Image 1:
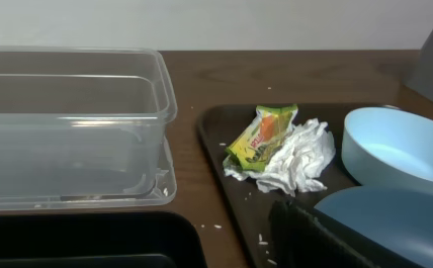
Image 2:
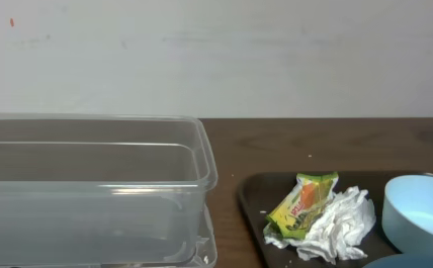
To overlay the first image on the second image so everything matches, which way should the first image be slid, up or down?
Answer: down
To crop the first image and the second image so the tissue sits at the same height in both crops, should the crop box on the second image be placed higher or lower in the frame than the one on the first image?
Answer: lower
